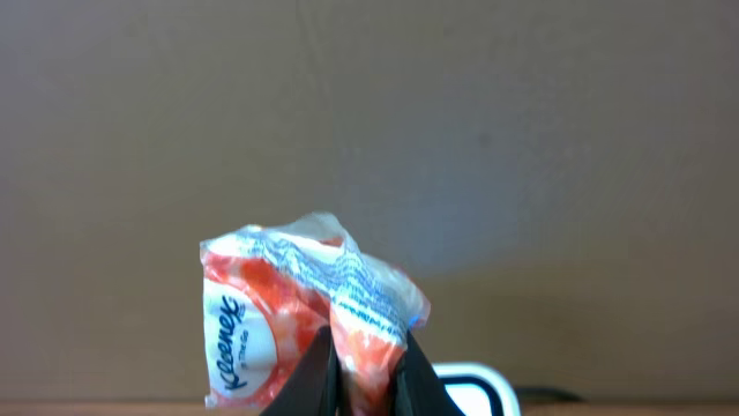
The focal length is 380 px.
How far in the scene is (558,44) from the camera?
17.6cm

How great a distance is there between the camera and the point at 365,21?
18.9 cm

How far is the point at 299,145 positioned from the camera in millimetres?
226

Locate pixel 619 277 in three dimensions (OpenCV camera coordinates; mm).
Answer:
(150, 42, 219)

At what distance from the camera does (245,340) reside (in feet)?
0.32

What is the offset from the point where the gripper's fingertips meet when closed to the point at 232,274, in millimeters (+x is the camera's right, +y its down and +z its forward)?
(-34, -18, 0)

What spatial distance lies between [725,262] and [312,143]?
23.9 cm

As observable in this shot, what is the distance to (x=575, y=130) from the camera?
0.624ft

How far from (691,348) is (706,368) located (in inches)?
0.72

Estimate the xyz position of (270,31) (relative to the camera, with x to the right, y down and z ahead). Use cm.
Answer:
(-5.1, -9.4, 20.1)

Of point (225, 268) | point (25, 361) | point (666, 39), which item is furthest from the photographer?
point (25, 361)

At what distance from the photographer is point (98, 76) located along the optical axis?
0.23 m

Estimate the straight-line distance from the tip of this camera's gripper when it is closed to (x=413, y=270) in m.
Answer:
0.16

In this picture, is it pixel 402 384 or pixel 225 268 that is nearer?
pixel 402 384

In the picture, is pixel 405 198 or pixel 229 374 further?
pixel 405 198

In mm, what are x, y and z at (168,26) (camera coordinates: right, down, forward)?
(-113, -103, 211)

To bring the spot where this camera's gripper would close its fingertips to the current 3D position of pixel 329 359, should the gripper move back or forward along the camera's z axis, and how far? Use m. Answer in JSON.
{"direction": "back", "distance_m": 0.022}

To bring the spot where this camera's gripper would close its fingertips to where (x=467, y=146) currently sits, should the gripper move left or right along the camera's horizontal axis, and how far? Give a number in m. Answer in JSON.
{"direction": "right", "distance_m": 0.056}

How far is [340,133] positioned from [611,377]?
242 millimetres

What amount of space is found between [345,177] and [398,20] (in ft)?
0.30

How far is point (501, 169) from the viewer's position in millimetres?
207

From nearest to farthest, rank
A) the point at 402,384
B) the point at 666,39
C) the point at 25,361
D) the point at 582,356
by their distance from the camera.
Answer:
the point at 402,384 < the point at 666,39 < the point at 582,356 < the point at 25,361

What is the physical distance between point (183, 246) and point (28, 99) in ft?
0.46

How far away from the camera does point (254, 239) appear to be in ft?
0.31

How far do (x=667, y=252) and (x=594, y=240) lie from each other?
39 mm

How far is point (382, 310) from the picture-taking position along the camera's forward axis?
0.08m

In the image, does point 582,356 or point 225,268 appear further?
point 582,356
